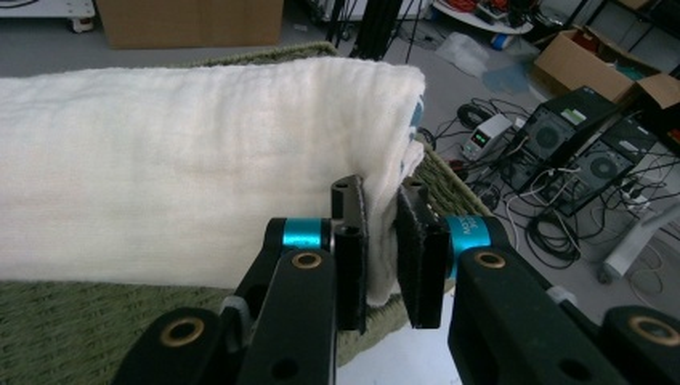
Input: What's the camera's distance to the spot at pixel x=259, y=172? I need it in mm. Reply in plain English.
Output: 128mm from the camera.
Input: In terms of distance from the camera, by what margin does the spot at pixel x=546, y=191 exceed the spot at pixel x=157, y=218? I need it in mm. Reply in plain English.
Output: 1311mm more distance.
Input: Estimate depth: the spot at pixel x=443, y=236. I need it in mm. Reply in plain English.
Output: I'd estimate 77mm.
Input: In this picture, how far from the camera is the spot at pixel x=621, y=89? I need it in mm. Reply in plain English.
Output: Close to 1824mm.
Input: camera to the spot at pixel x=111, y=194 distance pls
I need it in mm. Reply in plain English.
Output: Roughly 122mm.
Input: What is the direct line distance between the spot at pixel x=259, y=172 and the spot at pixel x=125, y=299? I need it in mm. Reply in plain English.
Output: roughly 202mm
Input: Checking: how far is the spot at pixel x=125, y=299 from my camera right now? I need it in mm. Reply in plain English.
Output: About 257mm.
